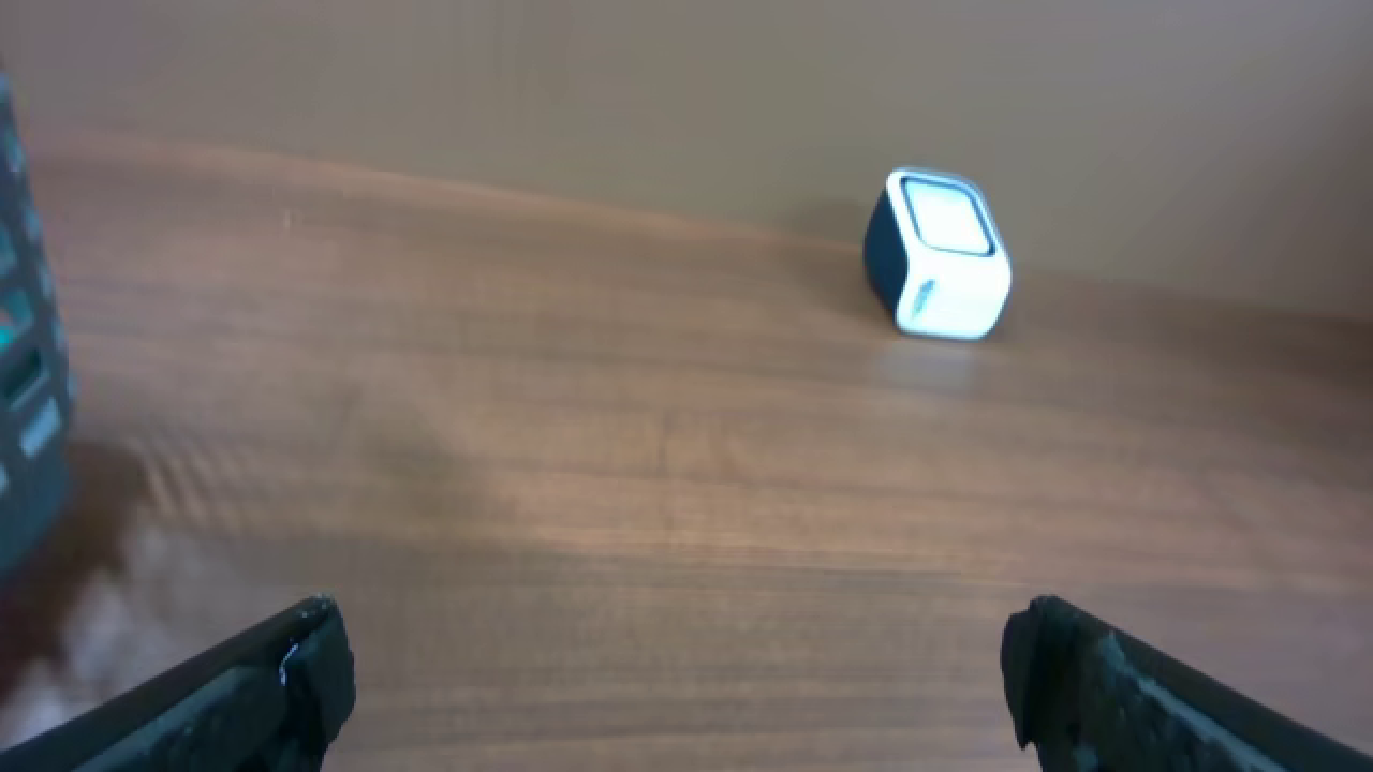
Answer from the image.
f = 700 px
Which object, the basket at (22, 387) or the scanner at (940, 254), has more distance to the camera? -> Of the basket at (22, 387) and the scanner at (940, 254), the more distant from the viewpoint is the scanner.
